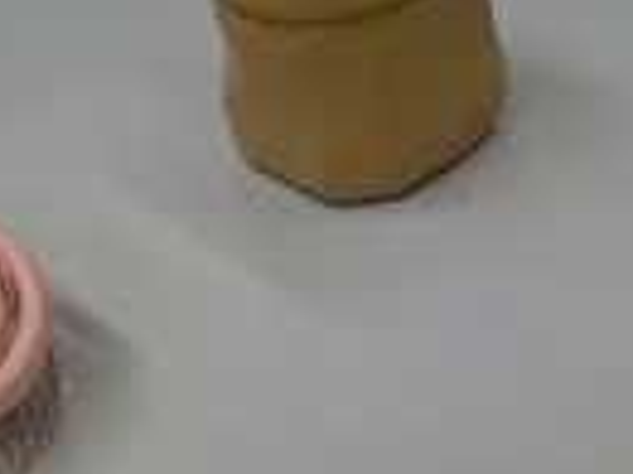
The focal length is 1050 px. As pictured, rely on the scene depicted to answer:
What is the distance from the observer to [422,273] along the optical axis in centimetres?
27.6

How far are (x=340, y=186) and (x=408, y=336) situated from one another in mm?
60

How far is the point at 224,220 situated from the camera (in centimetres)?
30.9

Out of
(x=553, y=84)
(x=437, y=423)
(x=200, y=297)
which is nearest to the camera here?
(x=437, y=423)

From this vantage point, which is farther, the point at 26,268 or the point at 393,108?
the point at 393,108

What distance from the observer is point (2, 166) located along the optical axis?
0.350 metres

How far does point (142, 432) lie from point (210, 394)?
0.73 inches

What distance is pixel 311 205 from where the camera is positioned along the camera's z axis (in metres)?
0.309

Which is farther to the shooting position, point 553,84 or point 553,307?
point 553,84

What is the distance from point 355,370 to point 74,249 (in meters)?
0.101

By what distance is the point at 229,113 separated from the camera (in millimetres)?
322

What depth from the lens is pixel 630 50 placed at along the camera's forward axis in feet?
1.184

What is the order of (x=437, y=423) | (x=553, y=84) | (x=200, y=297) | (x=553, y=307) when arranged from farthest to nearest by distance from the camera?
(x=553, y=84)
(x=200, y=297)
(x=553, y=307)
(x=437, y=423)

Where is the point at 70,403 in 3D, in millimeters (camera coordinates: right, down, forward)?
(-59, 40, 254)

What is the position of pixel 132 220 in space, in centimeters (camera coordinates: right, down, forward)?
(-5.3, -0.4, 31.5)

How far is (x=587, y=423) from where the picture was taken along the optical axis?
226mm

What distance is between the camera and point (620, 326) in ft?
0.820

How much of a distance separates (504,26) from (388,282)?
0.493 ft

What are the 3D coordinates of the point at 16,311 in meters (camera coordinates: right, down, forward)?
(-0.067, 0.017, 0.242)

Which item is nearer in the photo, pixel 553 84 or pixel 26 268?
pixel 26 268

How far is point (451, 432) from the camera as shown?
0.229 m

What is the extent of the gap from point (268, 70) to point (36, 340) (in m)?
0.100

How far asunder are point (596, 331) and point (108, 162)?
170 millimetres
